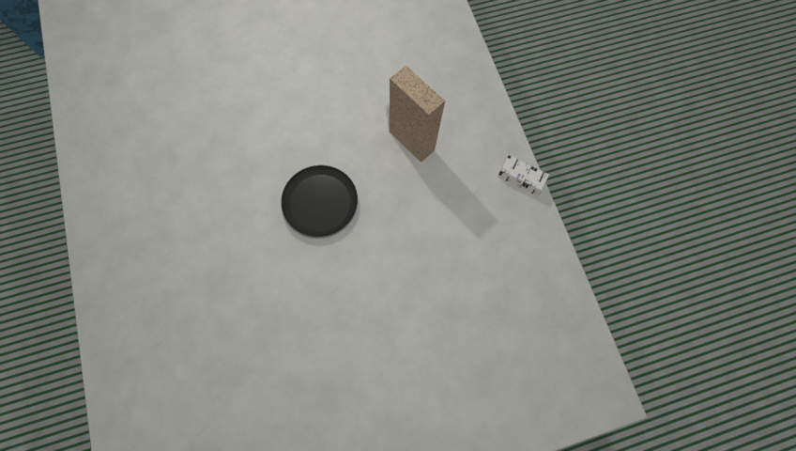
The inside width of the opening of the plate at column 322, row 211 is 16.4cm.
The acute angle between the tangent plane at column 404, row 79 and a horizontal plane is 0 degrees.
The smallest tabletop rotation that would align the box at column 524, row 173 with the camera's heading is 66 degrees.
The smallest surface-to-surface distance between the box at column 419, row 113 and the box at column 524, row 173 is 15.4cm.
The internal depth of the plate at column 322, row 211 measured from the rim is 1.5cm.
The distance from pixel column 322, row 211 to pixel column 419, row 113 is 30.7cm.
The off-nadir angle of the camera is 17 degrees.
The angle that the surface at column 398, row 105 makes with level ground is 90 degrees.
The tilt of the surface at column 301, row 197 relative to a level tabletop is 0 degrees.
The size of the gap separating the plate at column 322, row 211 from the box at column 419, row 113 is 14.8cm.
